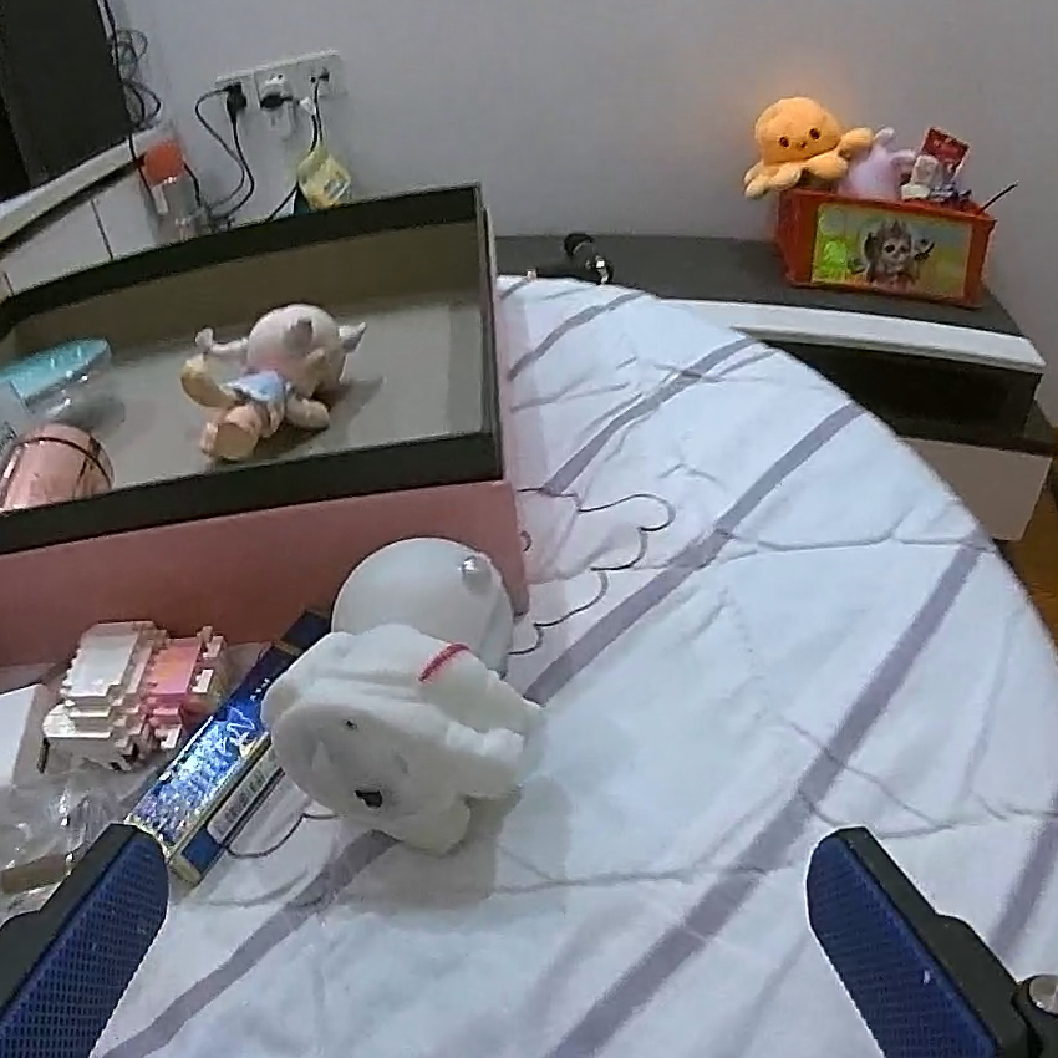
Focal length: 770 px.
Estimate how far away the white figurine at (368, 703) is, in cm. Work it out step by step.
True span ~ 4.5 cm
Edges: (309, 650), (475, 798)
Span in pixels = sqrt((475 - 309)**2 + (798 - 650)**2) = 222 px
Depth = focal length * true span / span in pixels = 770 * 4.5 / 222 = 15.6 cm
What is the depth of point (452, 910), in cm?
15.7
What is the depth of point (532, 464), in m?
0.258
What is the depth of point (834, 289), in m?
1.002
